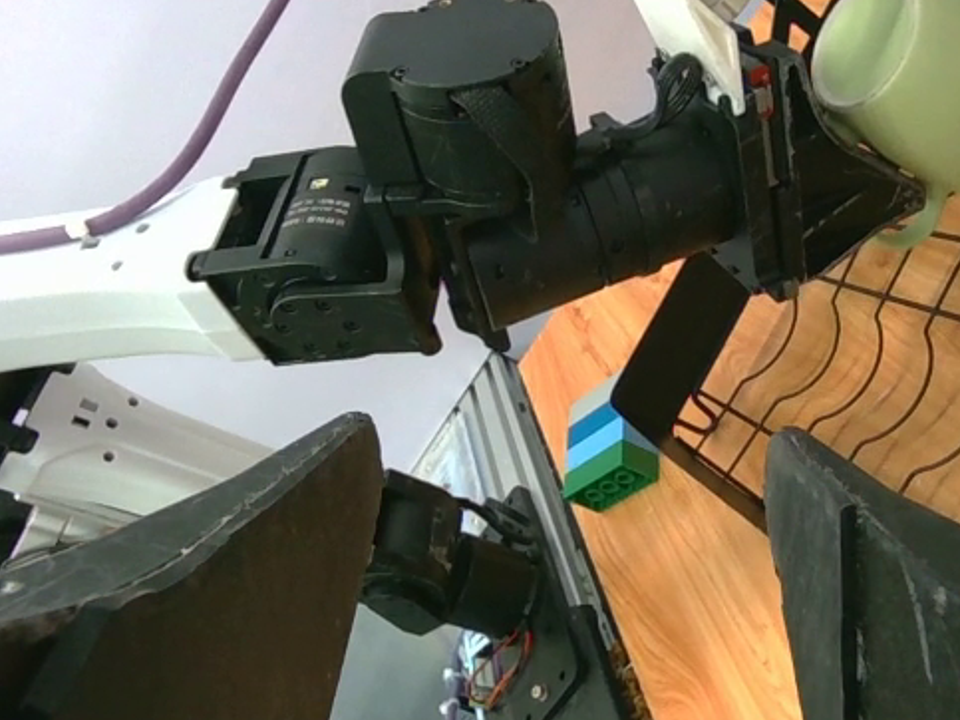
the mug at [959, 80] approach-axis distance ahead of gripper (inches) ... 8.1
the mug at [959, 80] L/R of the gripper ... right
